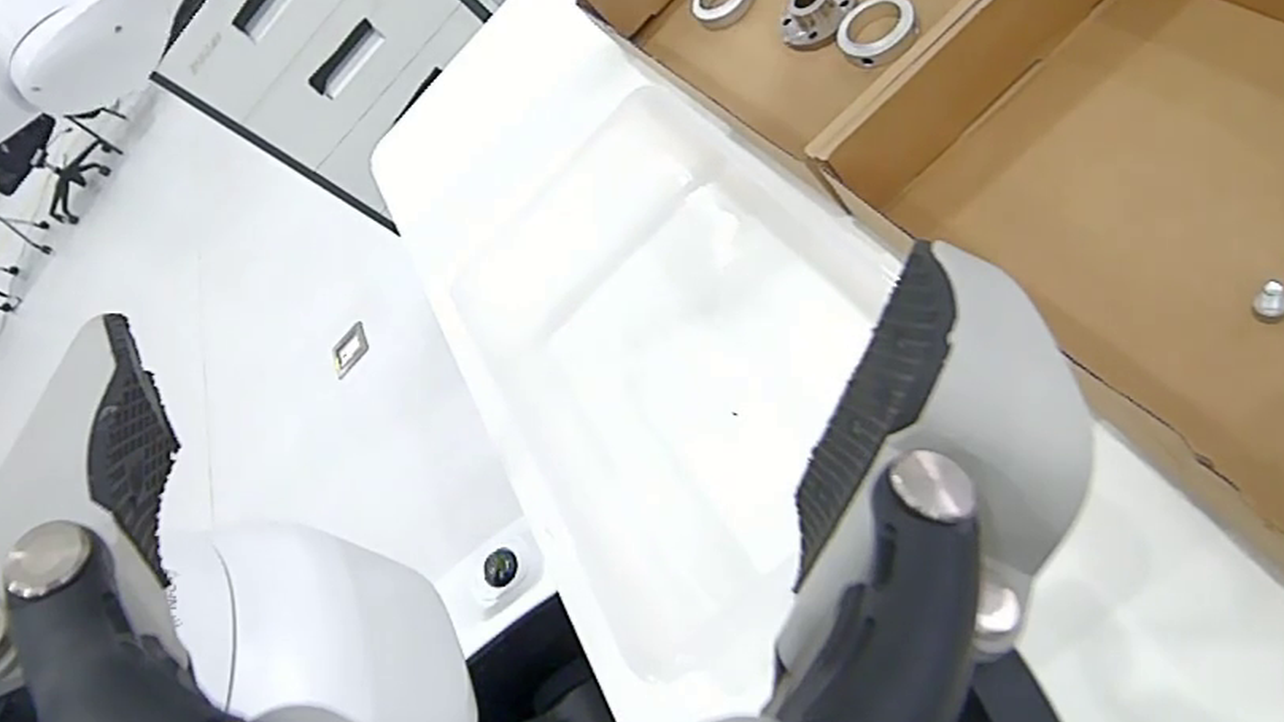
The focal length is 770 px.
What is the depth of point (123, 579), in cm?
7.9
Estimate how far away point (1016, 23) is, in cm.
40.1
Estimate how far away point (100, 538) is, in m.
0.082
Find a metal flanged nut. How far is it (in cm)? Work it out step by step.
Location: (863, 53)
Endpoints: (842, 53), (910, 2)
Size in the image = √((910 − 842)² + (53 − 2)²) = 85 px
True size ≈ 5.5 cm
Depth = focal length × true size / size in the image = 770 × 5.5 / 85 = 49.8 cm
